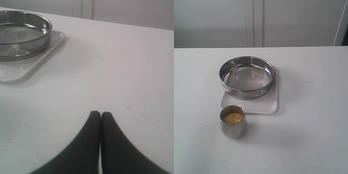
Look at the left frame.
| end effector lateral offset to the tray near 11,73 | 0.190 m to the left. |
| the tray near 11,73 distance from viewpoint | 0.405 m. |
